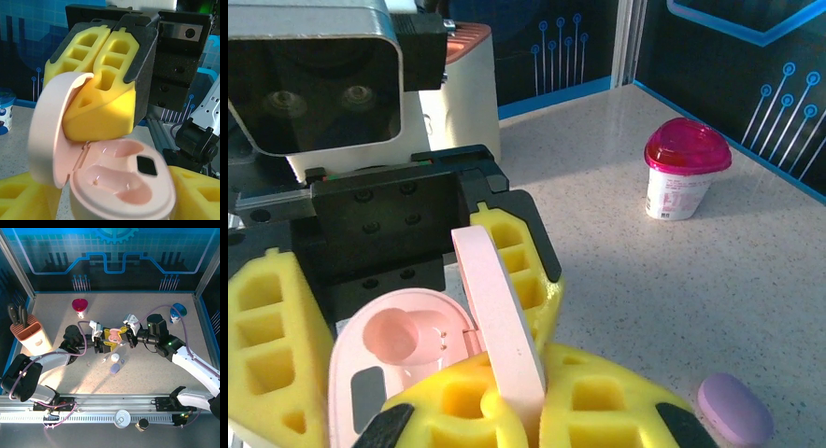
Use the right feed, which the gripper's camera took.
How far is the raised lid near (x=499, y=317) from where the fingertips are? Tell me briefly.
1.0 inches in a straight line.
